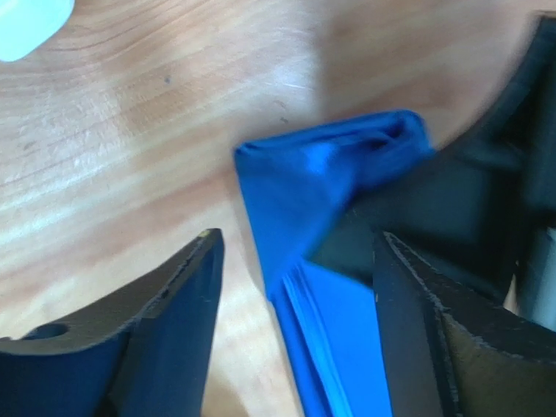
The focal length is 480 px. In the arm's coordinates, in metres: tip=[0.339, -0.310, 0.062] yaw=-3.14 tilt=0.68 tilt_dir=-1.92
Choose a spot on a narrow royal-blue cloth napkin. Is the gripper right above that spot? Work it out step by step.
Narrow royal-blue cloth napkin: pixel (304, 169)
Where the gripper would land: (270, 205)
Error right in the image ~ 0.011 m
Error up in the image ~ 0.015 m
Image right, in the arm's axes = (cos(yaw), sin(yaw)) = (cos(-3.14), sin(-3.14)) = (-1.000, -0.002)
Image up, in the arm's axes = (-sin(yaw), cos(yaw)) = (0.002, -1.000)
Move = error right * image right + error up * image up = 0.011 * (-1.000, -0.002) + 0.015 * (0.002, -1.000) = (-0.011, -0.015) m
Goal = tip + move = (0.339, -0.310) + (-0.011, -0.015) = (0.328, -0.325) m
Distance to move = sqrt((-0.011)**2 + (-0.015)**2) = 0.019 m
Lined up (within 0.02 m)? 0.019 < 0.02, so yes
